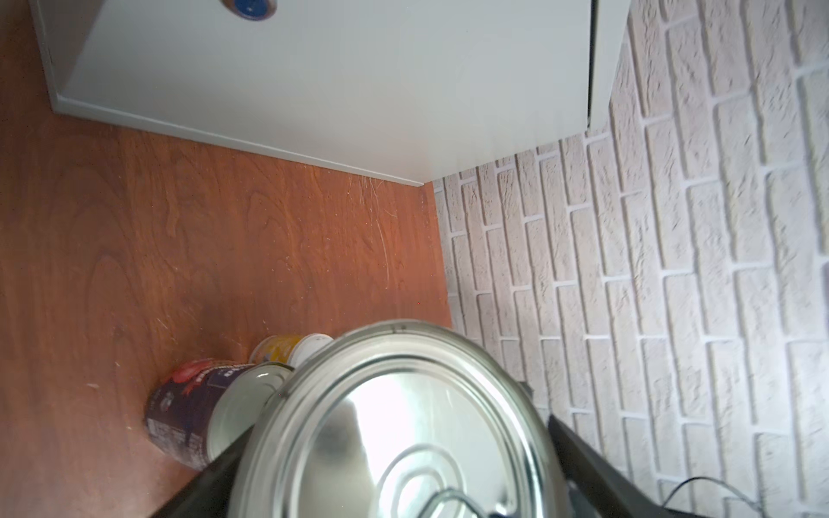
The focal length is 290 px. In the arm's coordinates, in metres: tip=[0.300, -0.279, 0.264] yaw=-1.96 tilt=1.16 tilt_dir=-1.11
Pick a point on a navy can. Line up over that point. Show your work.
Navy can: pixel (189, 403)
Where the gripper would land: (404, 438)
Gap right in the picture ~ 0.012 m (measured parallel to the ground, though from here the point appears left of the landing spot)
Gap up in the picture ~ -0.001 m
Picture right, in the arm's axes = (cos(yaw), sin(yaw)) = (cos(-1.96), sin(-1.96)) = (-0.379, -0.925)
Picture up, in the arm's axes = (-sin(yaw), cos(yaw)) = (0.925, -0.379)
Move = gap right * picture right + gap up * picture up = 0.012 * (-0.379, -0.925) + (-0.001) * (0.925, -0.379) = (-0.005, -0.011) m
New position = tip + move = (0.300, -0.279) + (-0.005, -0.011) = (0.295, -0.290) m
Distance to move = sqrt((-0.005)**2 + (-0.011)**2) = 0.012 m
Lined up before the move (within 0.02 m)? 0.012 < 0.02, so yes
